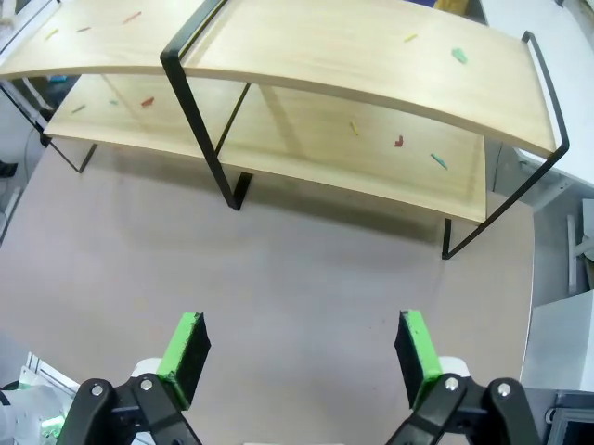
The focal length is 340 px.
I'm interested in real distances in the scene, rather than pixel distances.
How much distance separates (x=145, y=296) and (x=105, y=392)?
0.543 m

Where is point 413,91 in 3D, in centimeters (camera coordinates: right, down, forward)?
(10.8, -12.9, 28.3)

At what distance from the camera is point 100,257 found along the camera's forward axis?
59.3 centimetres

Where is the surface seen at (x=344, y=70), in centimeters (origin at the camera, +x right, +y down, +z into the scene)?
(4.5, -15.0, 29.3)

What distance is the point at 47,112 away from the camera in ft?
4.747

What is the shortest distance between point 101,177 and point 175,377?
712mm

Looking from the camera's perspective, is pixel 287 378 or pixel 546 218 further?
pixel 546 218

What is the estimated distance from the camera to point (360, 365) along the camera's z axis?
0.513m

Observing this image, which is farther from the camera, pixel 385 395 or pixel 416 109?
pixel 385 395

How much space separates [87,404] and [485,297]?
0.622 m

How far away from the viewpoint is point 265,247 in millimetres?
590

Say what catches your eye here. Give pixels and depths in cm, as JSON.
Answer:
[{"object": "shelves", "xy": [325, 56], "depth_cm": 30.1}]

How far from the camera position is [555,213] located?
56.21 inches

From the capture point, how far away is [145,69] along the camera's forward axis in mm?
318

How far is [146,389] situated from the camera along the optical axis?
8.2 cm

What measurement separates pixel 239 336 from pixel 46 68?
1.700ft

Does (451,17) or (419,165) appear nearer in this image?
(451,17)

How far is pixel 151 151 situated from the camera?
0.493 metres
